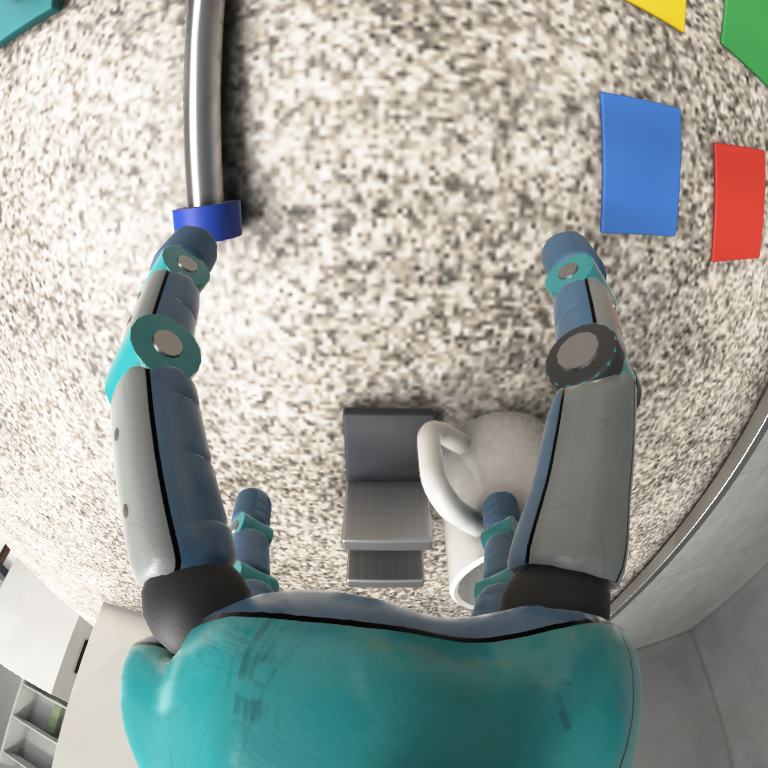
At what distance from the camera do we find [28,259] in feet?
0.516

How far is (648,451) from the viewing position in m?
0.244

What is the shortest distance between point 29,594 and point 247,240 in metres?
2.154

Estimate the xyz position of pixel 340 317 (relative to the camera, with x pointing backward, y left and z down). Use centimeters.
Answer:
(-18.7, 2.1, -3.2)

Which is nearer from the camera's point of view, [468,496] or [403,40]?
[403,40]

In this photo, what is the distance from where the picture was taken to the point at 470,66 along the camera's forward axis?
121 mm

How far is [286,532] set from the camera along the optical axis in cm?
28.7

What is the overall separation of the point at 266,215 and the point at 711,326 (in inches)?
10.51

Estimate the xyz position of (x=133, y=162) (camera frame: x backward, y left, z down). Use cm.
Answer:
(-13.7, 12.0, -10.6)

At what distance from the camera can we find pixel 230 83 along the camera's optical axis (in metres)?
0.122

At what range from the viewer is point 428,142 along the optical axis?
5.55 inches

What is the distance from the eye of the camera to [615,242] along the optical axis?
6.37 inches

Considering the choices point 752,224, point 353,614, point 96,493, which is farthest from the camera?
point 96,493

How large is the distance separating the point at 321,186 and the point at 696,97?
200mm

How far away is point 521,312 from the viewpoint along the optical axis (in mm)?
185

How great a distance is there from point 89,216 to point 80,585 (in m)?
0.579

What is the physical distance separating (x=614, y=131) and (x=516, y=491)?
174 mm

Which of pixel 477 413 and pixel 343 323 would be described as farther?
pixel 477 413

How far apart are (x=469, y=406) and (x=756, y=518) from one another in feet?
11.609

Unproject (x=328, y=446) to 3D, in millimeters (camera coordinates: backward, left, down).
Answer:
(-234, 34, 38)

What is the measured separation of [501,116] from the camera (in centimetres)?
13.3

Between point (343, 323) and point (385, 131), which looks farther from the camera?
point (343, 323)

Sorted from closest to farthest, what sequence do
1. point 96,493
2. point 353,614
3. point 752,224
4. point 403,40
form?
1. point 353,614
2. point 403,40
3. point 752,224
4. point 96,493
